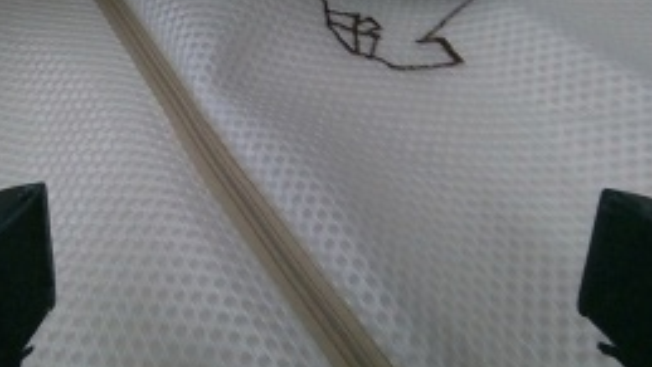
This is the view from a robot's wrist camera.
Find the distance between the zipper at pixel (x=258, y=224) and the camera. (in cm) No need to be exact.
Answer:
15
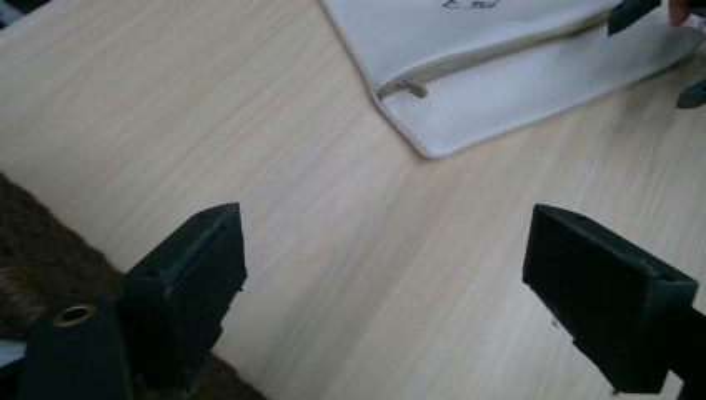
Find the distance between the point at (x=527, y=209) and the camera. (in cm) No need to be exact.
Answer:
27
